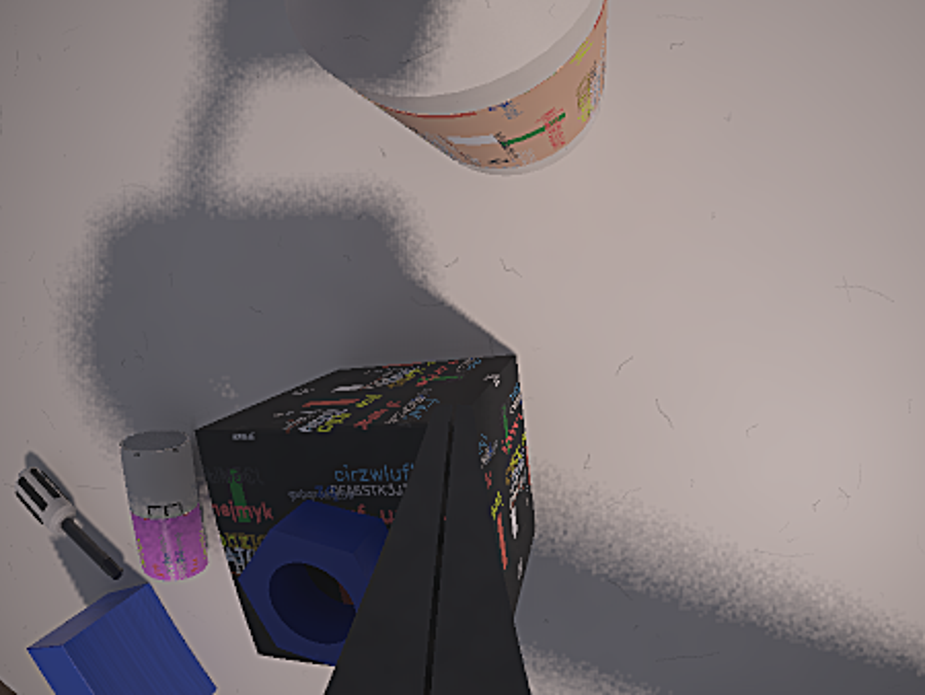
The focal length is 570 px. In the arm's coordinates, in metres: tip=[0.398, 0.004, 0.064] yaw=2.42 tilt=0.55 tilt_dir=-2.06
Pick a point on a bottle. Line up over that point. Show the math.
Bottle: at (463, 46)
Going straight down, the gripper lands at: (522, 340)
Offset right in the picture ≈ 0.003 m
Offset up in the picture ≈ 0.064 m
Picture right, in the arm's axes = (cos(yaw), sin(yaw)) = (cos(2.42), sin(2.42)) = (-0.751, 0.661)
Picture up, in the arm's axes = (-sin(yaw), cos(yaw)) = (-0.661, -0.751)
Move = offset right × picture right + offset up × picture up = 0.003 × (-0.751, 0.661) + 0.064 × (-0.661, -0.751) = (-0.045, -0.046) m
New position = tip + move = (0.398, 0.004) + (-0.045, -0.046) = (0.353, -0.042) m
Distance to move = √((-0.045)² + (-0.046)²) = 0.064 m
Lined up before the move (within 0.02 m)? 0.064 ≥ 0.02, so no
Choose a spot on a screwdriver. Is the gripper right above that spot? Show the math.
Screwdriver: at (58, 515)
Going straight down, the gripper lands at: (522, 340)
Offset right in the picture ≈ -0.249 m
Offset up in the picture ≈ -0.097 m
Picture right, in the arm's axes = (cos(yaw), sin(yaw)) = (cos(2.42), sin(2.42)) = (-0.751, 0.661)
Picture up, in the arm's axes = (-sin(yaw), cos(yaw)) = (-0.661, -0.751)
Move = offset right × picture right + offset up × picture up = -0.249 × (-0.751, 0.661) + (-0.097) × (-0.661, -0.751) = (0.251, -0.092) m
New position = tip + move = (0.398, 0.004) + (0.251, -0.092) = (0.649, -0.088) m
Distance to move = √(0.251² + (-0.092)²) = 0.267 m
Lined up (within 0.02 m)? 0.267 ≥ 0.02, so no
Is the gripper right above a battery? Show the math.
Battery: at (165, 504)
Going straight down, the gripper lands at: (522, 340)
Offset right in the picture ≈ -0.146 m
Offset up in the picture ≈ -0.067 m
Picture right, in the arm's axes = (cos(yaw), sin(yaw)) = (cos(2.42), sin(2.42)) = (-0.751, 0.661)
Picture up, in the arm's axes = (-sin(yaw), cos(yaw)) = (-0.661, -0.751)
Move = offset right × picture right + offset up × picture up = -0.146 × (-0.751, 0.661) + (-0.067) × (-0.661, -0.751) = (0.154, -0.046) m
New position = tip + move = (0.398, 0.004) + (0.154, -0.046) = (0.552, -0.042) m
Distance to move = √(0.154² + (-0.046)²) = 0.161 m
Lined up (within 0.02 m)? 0.161 ≥ 0.02, so no
